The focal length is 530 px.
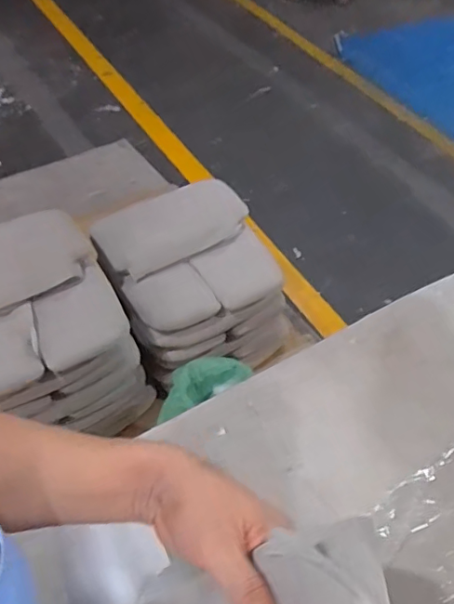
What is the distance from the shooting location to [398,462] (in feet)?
2.551

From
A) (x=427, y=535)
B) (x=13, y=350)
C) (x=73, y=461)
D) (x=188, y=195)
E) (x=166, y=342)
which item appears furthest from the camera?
(x=188, y=195)

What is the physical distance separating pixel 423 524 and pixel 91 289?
864mm

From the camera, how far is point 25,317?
1.172 meters

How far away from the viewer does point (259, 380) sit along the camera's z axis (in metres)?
0.856

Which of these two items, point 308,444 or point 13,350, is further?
point 13,350

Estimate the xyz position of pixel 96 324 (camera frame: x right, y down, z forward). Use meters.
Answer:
(-0.295, 0.052, 1.188)

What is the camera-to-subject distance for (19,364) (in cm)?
111.0

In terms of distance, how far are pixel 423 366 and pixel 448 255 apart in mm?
1564

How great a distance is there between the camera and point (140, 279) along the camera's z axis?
1.431 metres

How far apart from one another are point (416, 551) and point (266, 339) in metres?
0.937

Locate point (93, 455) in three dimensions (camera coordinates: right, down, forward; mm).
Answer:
(-98, 114, 386)

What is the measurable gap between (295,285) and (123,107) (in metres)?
1.502

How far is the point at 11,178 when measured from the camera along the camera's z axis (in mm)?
2311

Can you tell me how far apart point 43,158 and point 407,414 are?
7.000 ft

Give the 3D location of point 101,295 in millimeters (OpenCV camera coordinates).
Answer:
(-294, -13, 1238)

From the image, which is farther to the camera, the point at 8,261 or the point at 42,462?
the point at 8,261

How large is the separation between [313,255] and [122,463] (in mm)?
1839

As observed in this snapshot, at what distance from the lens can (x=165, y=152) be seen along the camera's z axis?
2.501 m

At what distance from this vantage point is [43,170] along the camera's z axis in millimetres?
2353

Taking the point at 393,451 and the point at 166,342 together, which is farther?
the point at 166,342

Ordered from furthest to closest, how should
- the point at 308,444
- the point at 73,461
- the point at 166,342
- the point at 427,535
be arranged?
the point at 166,342 → the point at 308,444 → the point at 427,535 → the point at 73,461

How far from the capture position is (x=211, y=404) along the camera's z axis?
810mm
